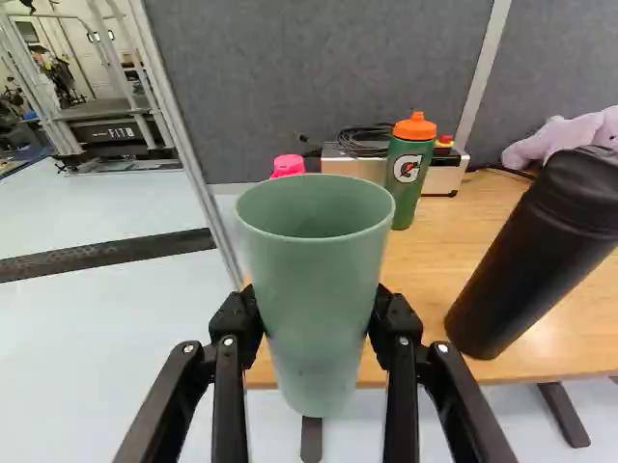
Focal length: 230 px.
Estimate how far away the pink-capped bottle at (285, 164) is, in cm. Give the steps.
Real size: about 4.9 cm
Endpoints: (273, 167), (304, 162)
Apparent size = sqrt((304 - 273)^2 + (167 - 162)^2) = 31 px
Depth = focal length * real size / apparent size = 230 * 4.9 / 31 = 36.4 cm
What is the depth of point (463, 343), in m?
0.286
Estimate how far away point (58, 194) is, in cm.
224.2
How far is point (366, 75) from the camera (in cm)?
61.1
